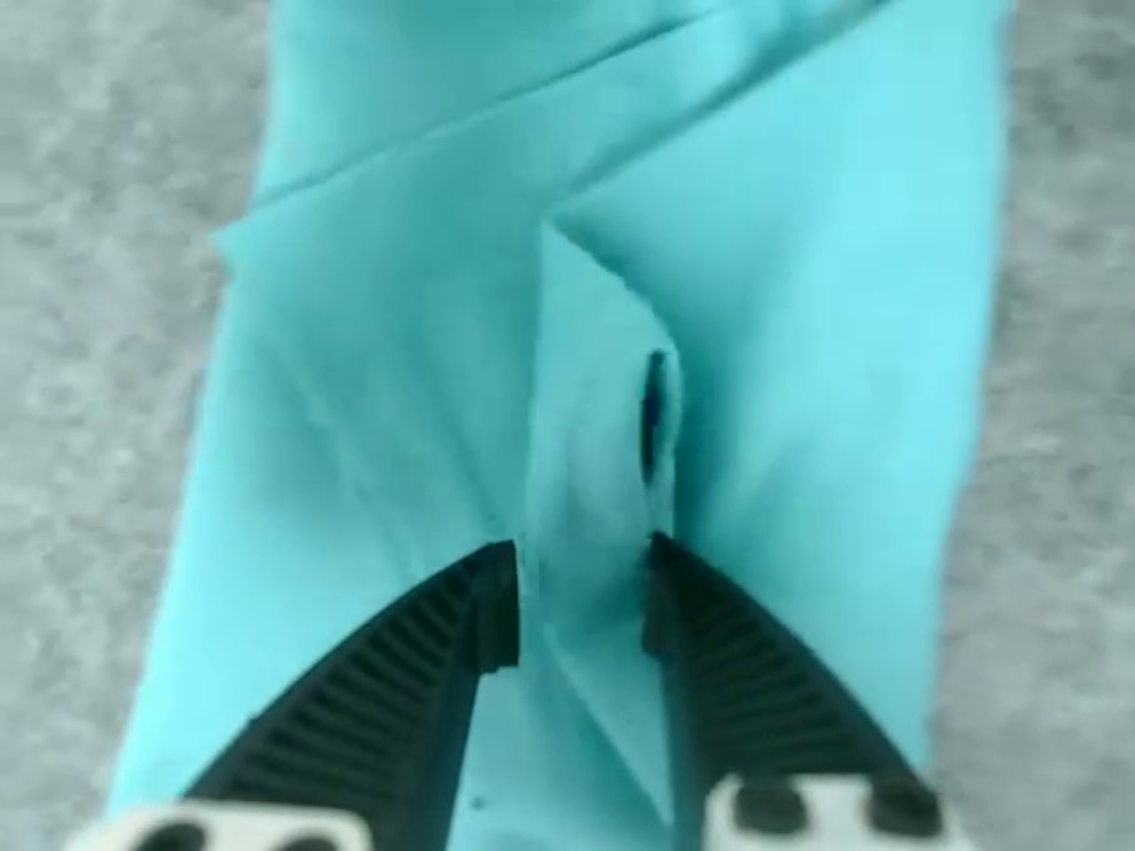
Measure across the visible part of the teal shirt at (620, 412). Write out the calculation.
Actual size ≈ 13.2 cm
Edges: (212, 366), (970, 452)
Size in the image = sqrt((970 - 212)^2 + (452 - 366)^2) = 763 px
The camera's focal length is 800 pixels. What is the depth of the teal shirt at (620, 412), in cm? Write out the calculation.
Depth = focal length * actual size / size in the image = 800 * 13.2 / 763 = 13.8 cm
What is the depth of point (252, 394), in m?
0.14
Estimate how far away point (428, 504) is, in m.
0.14
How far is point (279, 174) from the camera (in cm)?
14.2
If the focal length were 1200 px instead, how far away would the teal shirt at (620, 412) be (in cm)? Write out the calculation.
Depth = focal length * actual size / size in the image = 1200 * 13.2 / 763 = 20.8 cm
